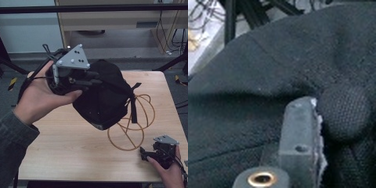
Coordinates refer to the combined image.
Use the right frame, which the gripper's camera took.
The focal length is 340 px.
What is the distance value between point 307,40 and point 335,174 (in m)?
0.062

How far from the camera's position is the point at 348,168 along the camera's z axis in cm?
10.3

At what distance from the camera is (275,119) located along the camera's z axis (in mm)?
118

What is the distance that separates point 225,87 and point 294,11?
1514 millimetres

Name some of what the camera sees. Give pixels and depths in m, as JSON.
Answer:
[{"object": "little top button", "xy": [346, 111], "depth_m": 0.106}, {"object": "black cap", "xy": [236, 112], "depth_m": 0.126}]

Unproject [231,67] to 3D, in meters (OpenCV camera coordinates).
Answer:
(-0.021, -0.011, 0.146)

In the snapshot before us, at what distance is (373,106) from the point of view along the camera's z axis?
0.357ft

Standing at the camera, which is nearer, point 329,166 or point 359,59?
point 329,166

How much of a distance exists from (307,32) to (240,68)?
3.3 centimetres

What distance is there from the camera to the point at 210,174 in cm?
10.8

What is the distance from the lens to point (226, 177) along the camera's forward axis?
0.106 m

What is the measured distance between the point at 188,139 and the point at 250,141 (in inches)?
0.96

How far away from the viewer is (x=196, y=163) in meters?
0.112

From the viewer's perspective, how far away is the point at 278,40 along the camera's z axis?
0.493ft

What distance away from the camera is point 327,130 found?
10.6cm

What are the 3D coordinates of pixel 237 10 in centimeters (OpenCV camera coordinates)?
(-20.2, -38.8, 163.0)
